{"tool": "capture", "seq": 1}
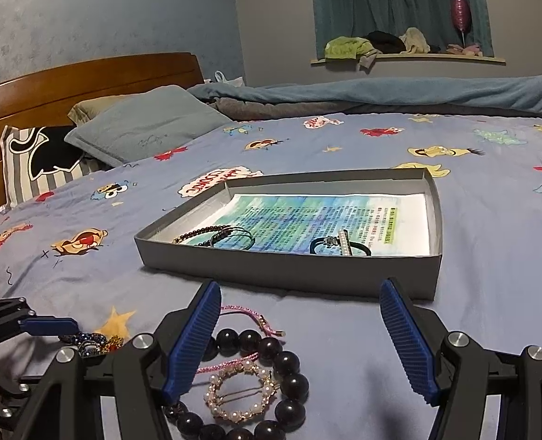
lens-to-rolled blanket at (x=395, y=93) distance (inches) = 40.2
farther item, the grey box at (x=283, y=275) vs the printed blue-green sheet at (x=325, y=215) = printed blue-green sheet
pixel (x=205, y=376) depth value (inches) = 5.9
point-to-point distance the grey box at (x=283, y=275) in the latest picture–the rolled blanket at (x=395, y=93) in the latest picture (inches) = 43.4
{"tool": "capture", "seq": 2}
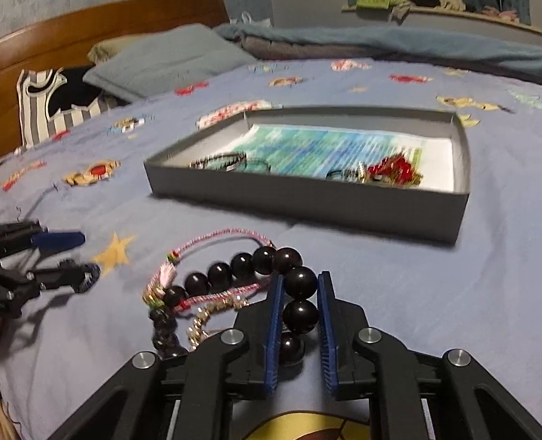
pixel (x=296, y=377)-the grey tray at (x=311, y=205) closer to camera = pixel (x=296, y=377)
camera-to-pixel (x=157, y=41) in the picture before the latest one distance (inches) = 60.5
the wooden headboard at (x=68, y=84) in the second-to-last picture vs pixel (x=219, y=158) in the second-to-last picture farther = wooden headboard at (x=68, y=84) in the second-to-last picture
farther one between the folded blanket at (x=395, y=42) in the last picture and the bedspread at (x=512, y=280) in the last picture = folded blanket
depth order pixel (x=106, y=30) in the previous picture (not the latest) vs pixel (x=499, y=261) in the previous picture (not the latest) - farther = pixel (x=106, y=30) in the previous picture (not the latest)
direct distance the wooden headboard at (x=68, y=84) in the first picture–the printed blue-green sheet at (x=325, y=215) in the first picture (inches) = 56.2
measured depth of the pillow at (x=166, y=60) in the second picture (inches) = 36.9
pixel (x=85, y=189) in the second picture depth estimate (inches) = 13.3
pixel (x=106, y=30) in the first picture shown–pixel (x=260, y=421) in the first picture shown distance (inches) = 73.3
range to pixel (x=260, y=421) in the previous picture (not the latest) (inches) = 4.7
